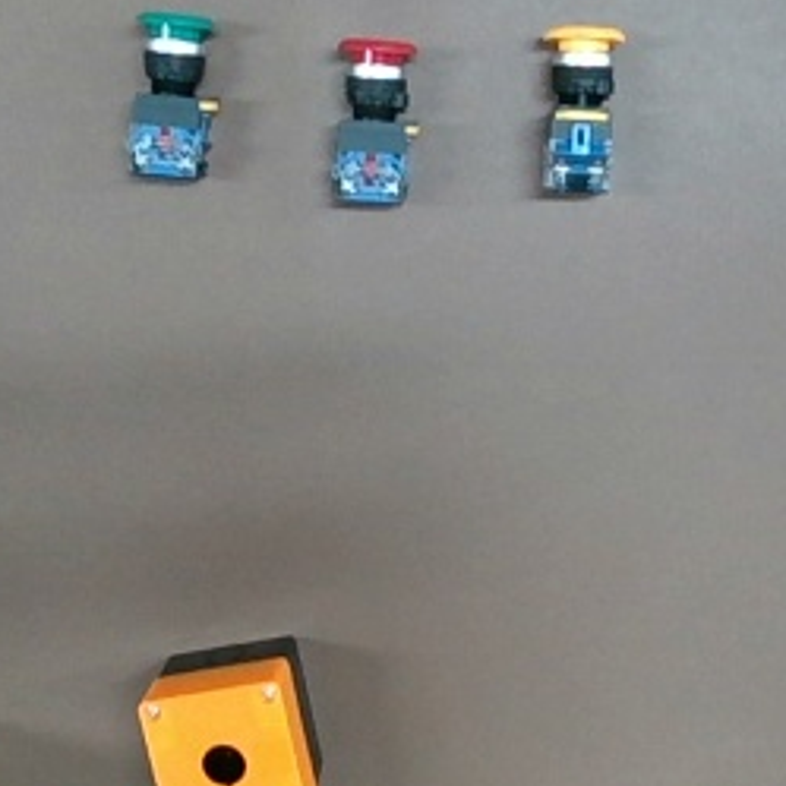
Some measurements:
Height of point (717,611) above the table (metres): 0.000
